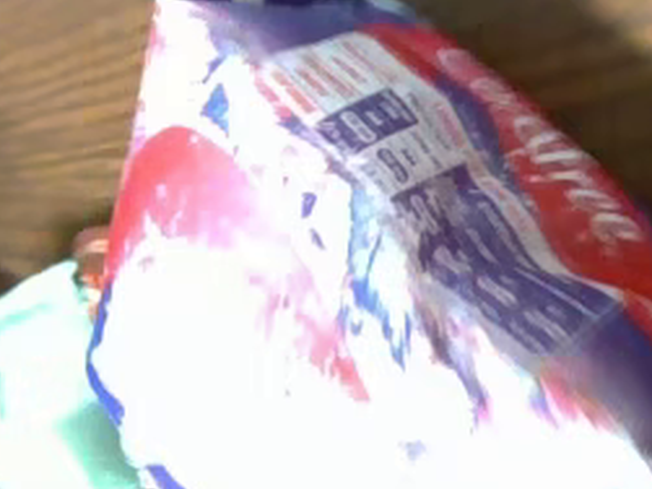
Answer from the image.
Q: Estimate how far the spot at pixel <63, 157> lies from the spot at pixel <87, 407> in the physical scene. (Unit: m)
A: 0.087
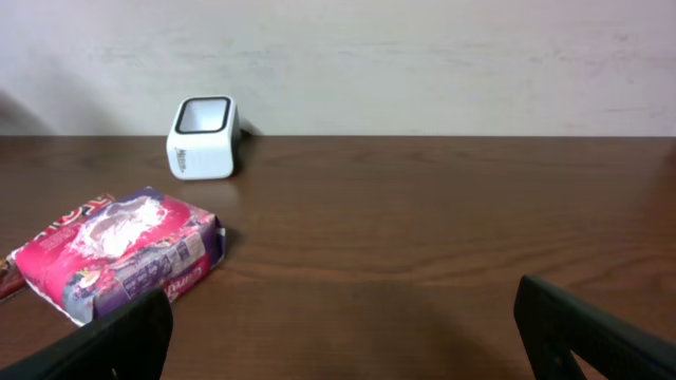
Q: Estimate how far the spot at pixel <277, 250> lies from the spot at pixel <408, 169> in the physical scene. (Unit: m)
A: 0.239
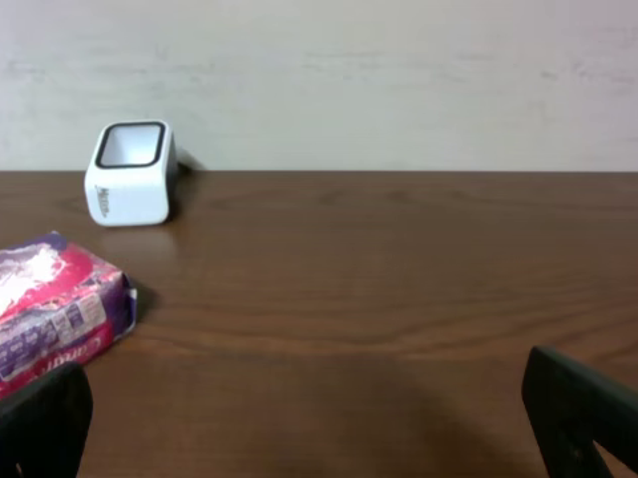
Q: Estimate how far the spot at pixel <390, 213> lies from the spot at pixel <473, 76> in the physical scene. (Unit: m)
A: 0.209
